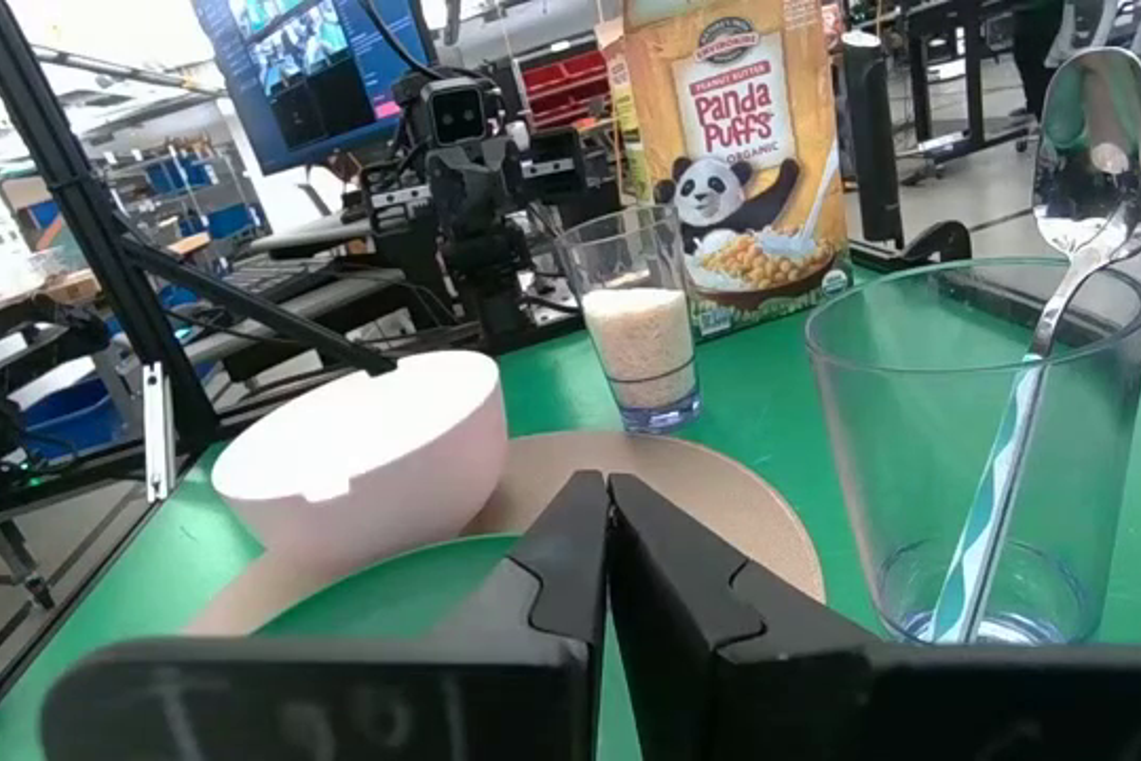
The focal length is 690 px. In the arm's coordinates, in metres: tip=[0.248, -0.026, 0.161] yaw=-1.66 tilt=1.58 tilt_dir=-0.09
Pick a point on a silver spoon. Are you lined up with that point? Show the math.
Silver spoon: at (1089, 146)
Going straight down, the gripper lands: below the picture
Error right in the picture ≈ 0.142 m
Error up in the picture ≈ 0.095 m
Picture right, in the arm's axes = (cos(yaw), sin(yaw)) = (cos(-1.66), sin(-1.66)) = (-0.089, -0.996)
Picture up, in the arm's axes = (-sin(yaw), cos(yaw)) = (0.996, -0.089)
Move = error right · picture right + error up · picture up = 0.142 · (-0.089, -0.996) + 0.095 · (0.996, -0.089) = (0.082, -0.150) m
Target = tip + move = (0.248, -0.026) + (0.082, -0.150) = (0.330, -0.176) m
Distance to move = √(0.082² + (-0.150)²) = 0.171 m
Lined up (within 0.02 m)? 0.171 ≥ 0.02, so no
